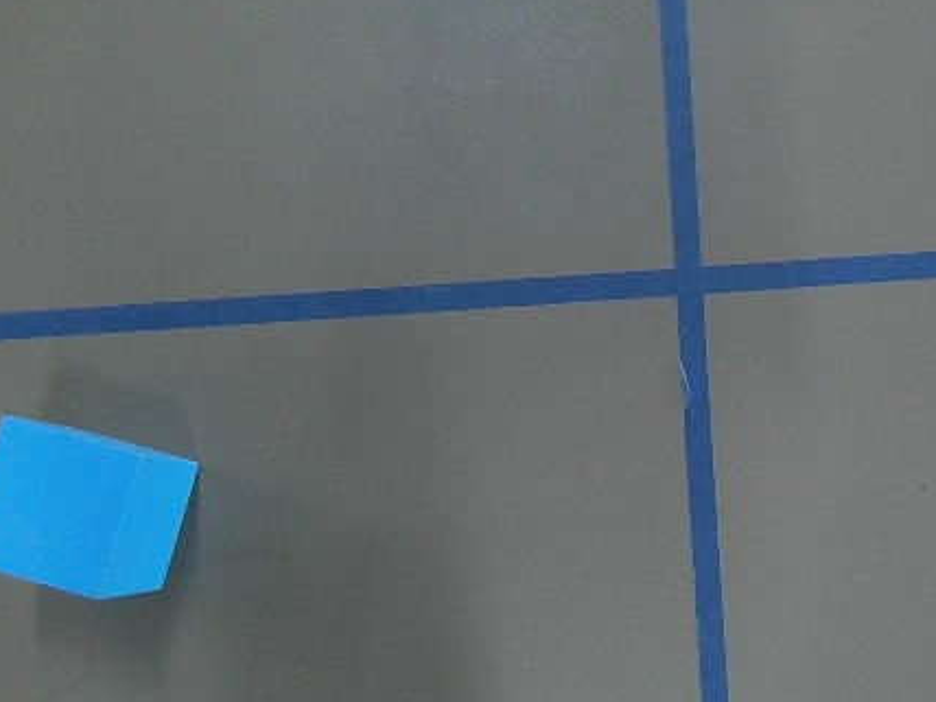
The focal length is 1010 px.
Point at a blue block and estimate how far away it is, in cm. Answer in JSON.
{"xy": [79, 512], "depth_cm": 32.5}
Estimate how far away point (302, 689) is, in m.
0.375
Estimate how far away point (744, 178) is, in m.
0.378
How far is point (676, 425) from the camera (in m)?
0.377
